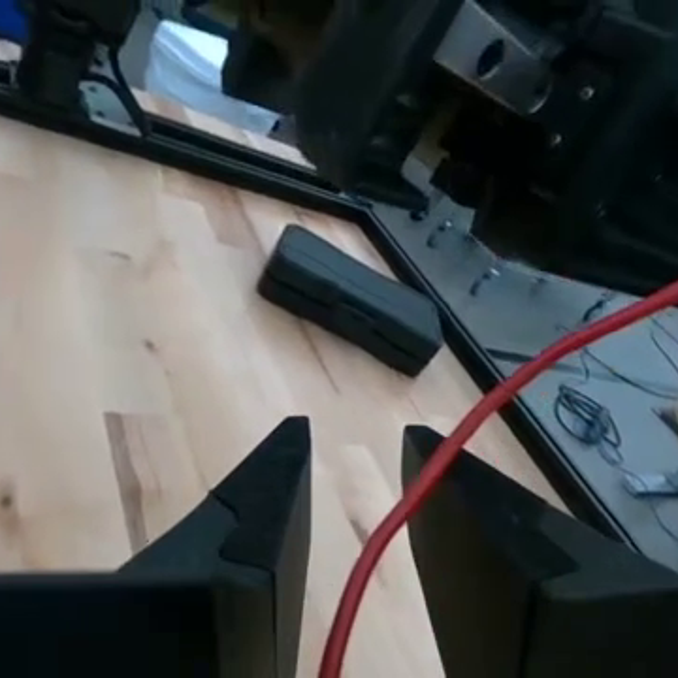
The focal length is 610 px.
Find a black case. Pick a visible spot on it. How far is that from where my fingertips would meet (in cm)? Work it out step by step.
Where the fingertips would meet: pixel (361, 446), depth ≈ 10.9 cm
Black case: pixel (319, 281), depth ≈ 48.7 cm
Forward = object depth − fingertip depth = 48.7 − 10.9 = 37.8 cm
Right of the fingertips ≈ 0.3 cm
Down from the fingertips ≈ -6.7 cm
Total distance = √(forward² + right² + down²) = √(37.8² + 0.3² + (-6.7)²) = 38.4 cm
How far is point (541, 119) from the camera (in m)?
0.12
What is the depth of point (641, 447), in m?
2.65
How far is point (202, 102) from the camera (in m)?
1.60
